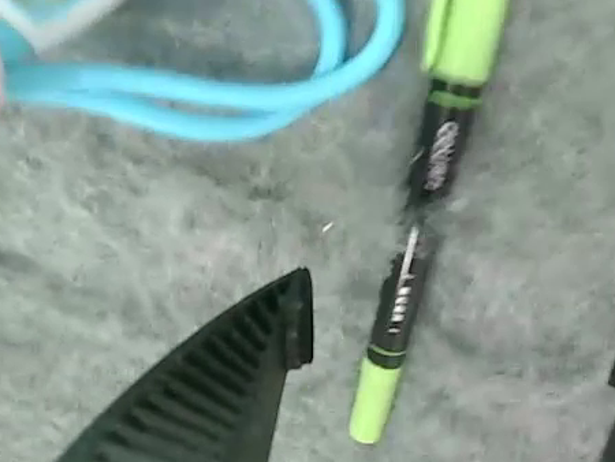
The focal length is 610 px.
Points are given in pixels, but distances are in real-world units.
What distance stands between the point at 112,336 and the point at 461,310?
0.096m

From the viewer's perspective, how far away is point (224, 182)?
156 millimetres

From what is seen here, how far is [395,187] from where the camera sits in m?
0.151

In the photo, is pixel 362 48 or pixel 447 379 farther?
pixel 447 379

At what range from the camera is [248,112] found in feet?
0.482

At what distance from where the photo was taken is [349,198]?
0.505 ft

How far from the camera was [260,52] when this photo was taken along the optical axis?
0.468ft

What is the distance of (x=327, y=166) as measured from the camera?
151 millimetres

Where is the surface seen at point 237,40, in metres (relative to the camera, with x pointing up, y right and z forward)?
(0.044, -0.016, 0.142)

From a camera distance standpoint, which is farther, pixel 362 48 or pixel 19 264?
pixel 19 264

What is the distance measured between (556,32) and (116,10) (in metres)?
0.100

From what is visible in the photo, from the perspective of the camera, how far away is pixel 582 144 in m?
0.142

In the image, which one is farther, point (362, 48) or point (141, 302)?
point (141, 302)

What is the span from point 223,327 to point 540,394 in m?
0.102

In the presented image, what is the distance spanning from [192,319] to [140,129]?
0.176 ft

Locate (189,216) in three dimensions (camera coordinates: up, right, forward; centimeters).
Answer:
(0.4, -3.0, 16.1)

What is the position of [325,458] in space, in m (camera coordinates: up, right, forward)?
(-0.067, 0.006, 0.188)

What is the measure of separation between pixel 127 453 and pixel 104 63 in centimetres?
9.6

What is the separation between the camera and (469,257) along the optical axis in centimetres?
15.6

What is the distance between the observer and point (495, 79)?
138 millimetres

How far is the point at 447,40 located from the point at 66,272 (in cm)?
11.6
